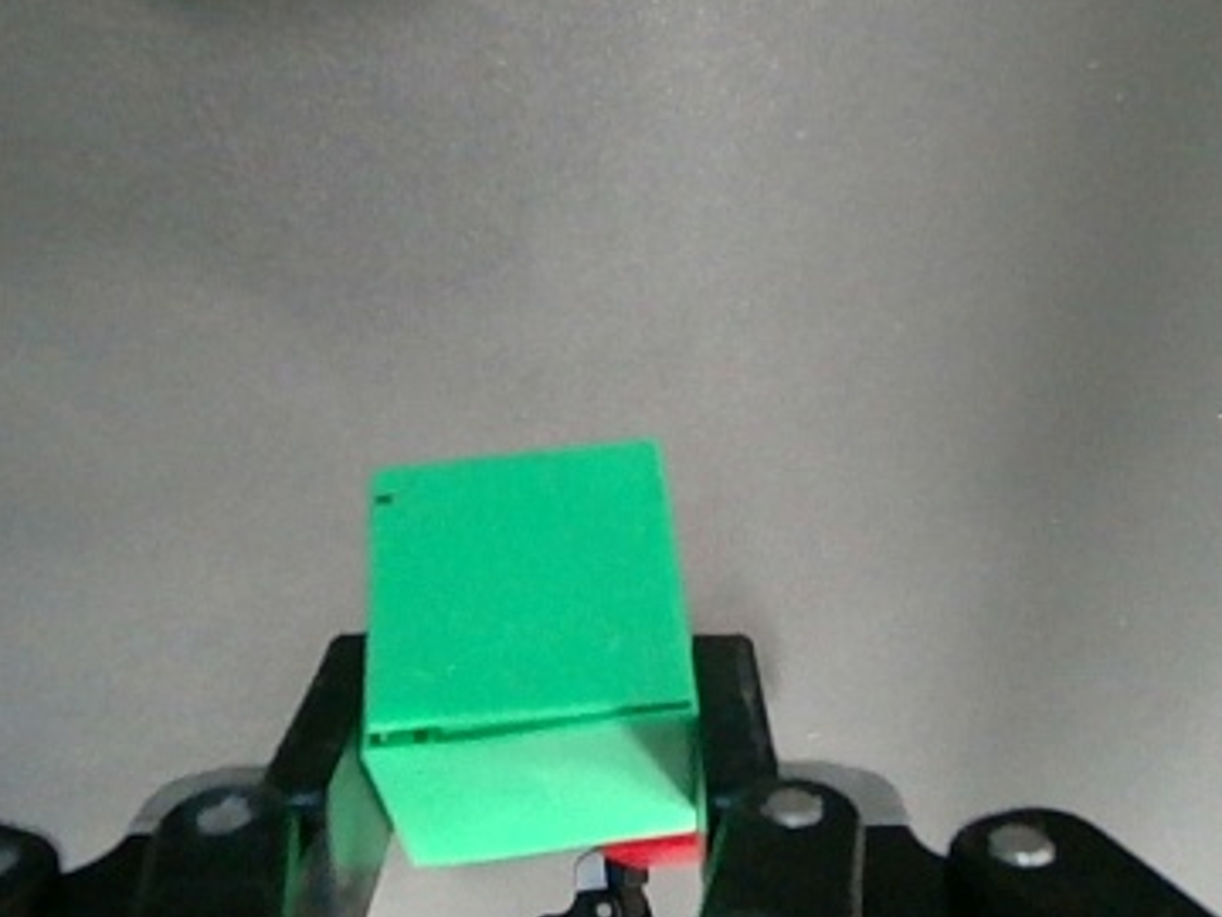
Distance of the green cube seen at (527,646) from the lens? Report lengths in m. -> 0.135 m
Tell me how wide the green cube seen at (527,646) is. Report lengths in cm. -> 3.3 cm
